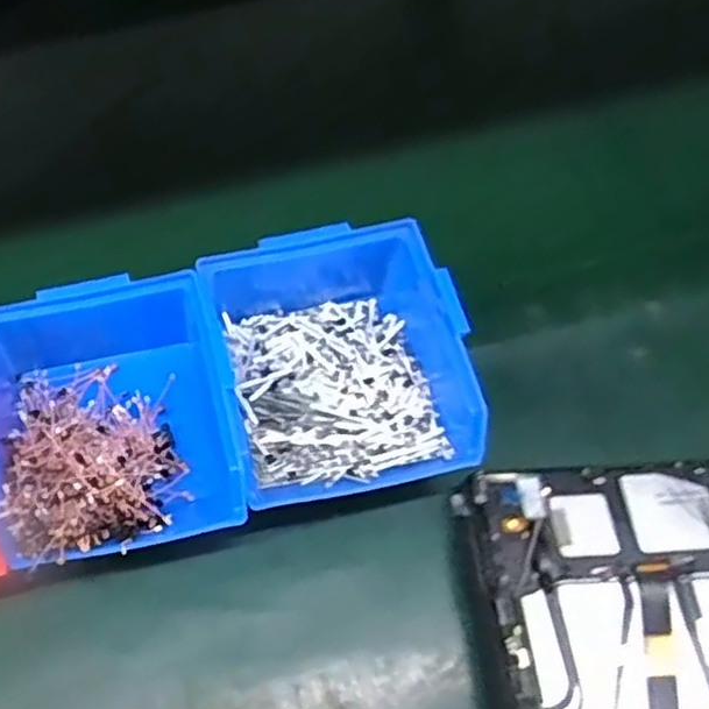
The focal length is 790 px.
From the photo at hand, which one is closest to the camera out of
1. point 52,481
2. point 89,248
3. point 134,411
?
point 52,481

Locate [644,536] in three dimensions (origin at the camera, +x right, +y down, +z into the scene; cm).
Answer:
(14.0, 9.4, 42.5)

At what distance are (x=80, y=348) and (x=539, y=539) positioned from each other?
0.271 metres

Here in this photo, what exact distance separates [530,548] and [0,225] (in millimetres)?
480

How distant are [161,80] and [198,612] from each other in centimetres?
40.9

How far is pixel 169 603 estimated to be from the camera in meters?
0.395

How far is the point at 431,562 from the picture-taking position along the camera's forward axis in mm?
446

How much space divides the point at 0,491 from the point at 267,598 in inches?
5.88

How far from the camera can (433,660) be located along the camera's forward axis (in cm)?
40.2

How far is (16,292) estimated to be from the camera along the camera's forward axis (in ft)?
2.089

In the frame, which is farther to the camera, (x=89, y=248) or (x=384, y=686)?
(x=89, y=248)

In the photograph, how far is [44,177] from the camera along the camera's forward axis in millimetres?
625

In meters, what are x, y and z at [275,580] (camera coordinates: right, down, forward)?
(-0.043, 0.121, 0.411)

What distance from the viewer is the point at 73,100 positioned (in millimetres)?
613

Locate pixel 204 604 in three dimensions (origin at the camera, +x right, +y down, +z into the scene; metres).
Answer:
(-0.080, 0.133, 0.397)

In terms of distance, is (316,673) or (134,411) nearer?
(316,673)

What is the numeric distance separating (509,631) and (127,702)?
19.1 cm

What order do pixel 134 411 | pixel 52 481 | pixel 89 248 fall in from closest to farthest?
pixel 52 481 → pixel 134 411 → pixel 89 248

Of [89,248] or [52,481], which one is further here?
[89,248]

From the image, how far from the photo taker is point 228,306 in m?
0.468

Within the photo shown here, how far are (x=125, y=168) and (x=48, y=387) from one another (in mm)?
260

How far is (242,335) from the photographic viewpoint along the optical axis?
456 mm

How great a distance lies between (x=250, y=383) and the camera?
1.436ft
